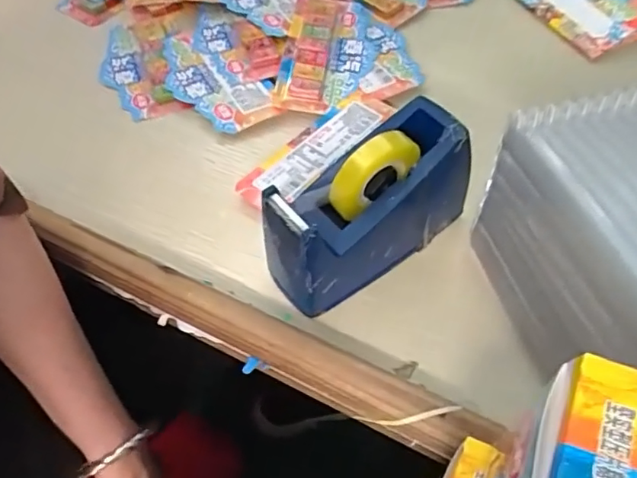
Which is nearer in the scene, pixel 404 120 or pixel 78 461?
pixel 404 120

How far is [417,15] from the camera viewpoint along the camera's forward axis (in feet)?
1.738

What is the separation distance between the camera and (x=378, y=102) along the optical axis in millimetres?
455

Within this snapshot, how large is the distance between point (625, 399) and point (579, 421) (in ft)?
0.051

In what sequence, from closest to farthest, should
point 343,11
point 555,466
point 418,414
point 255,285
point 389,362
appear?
point 555,466 → point 418,414 → point 389,362 → point 255,285 → point 343,11

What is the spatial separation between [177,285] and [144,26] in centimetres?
32.6

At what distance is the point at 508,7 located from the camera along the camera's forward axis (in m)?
0.527

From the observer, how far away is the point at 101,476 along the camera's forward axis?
1.163 ft

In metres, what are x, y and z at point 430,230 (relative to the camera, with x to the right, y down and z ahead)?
(0.076, -0.006, 0.371)

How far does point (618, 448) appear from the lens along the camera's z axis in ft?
0.495

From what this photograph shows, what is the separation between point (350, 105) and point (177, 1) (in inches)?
9.35

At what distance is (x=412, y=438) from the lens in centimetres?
30.0

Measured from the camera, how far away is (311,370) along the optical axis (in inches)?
12.41

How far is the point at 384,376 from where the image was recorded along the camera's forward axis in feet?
1.022

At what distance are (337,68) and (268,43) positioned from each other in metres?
0.071

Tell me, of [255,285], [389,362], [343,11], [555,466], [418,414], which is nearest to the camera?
[555,466]

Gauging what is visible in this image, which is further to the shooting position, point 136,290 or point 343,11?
point 343,11

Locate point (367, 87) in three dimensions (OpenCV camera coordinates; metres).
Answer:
(0.042, -0.129, 0.465)

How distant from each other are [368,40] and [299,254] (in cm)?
28.5

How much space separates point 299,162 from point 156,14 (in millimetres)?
269

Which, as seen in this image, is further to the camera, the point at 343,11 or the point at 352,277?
the point at 343,11

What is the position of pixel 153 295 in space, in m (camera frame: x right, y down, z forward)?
(-0.106, 0.036, 0.349)

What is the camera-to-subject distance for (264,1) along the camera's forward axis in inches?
20.98
